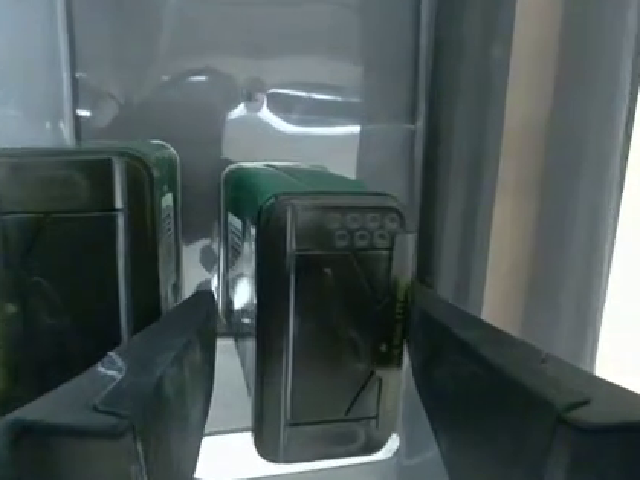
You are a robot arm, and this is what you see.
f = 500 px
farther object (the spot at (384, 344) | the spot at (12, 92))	spot at (12, 92)
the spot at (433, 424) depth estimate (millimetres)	97
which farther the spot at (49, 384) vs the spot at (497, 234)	spot at (497, 234)
